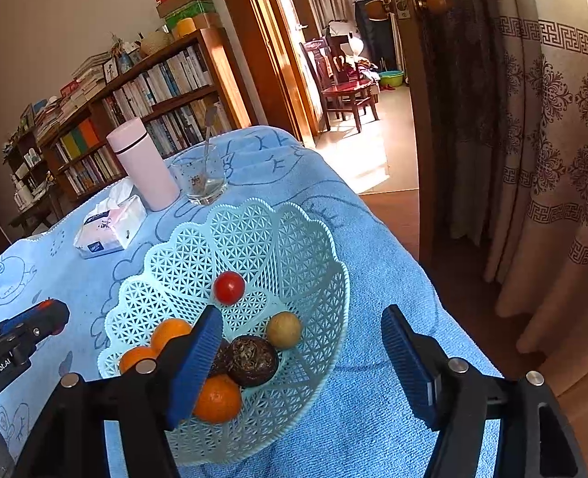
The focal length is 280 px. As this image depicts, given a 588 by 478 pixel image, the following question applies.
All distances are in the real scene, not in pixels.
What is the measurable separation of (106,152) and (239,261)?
1709 millimetres

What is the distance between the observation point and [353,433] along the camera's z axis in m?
0.136

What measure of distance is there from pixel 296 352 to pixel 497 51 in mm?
885

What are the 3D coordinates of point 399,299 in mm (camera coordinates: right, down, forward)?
(70, 40, 177)

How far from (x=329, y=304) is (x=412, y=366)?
4.02 inches

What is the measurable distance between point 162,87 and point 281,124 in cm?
63.2

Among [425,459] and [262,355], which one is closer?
[425,459]

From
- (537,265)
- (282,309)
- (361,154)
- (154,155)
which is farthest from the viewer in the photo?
(361,154)

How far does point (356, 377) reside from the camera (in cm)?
16.0

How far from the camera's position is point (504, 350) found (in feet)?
2.132

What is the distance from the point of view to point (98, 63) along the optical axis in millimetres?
1006

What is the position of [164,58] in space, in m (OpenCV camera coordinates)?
(-0.603, -0.828, 1.011)

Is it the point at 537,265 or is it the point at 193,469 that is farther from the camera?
the point at 537,265

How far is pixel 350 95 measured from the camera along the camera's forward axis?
2429 millimetres

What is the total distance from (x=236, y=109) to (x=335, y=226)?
1063mm

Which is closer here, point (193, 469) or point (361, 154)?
point (193, 469)

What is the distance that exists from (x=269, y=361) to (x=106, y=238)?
341 mm

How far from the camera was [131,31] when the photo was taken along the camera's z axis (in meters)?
0.937

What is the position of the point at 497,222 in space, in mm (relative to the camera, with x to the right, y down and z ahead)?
(629, -51, 711)

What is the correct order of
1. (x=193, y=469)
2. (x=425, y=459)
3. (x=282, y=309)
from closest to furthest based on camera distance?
(x=425, y=459) < (x=193, y=469) < (x=282, y=309)

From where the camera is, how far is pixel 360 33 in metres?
3.478

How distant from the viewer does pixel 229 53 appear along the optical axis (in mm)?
1081

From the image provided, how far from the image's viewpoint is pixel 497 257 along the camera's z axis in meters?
0.765
